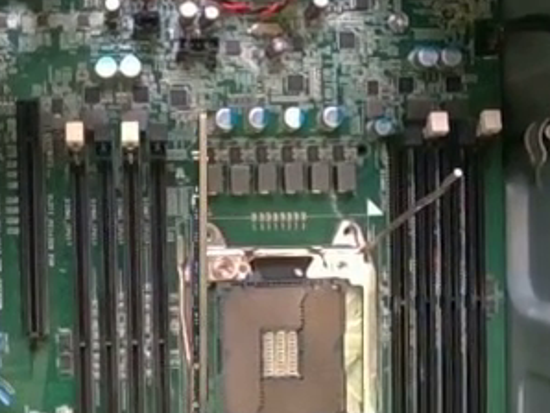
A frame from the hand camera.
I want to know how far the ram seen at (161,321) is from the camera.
Approximately 27.9 cm
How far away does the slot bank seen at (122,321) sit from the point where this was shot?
Approximately 27.9 cm
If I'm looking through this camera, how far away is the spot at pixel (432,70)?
Approximately 30.6 cm
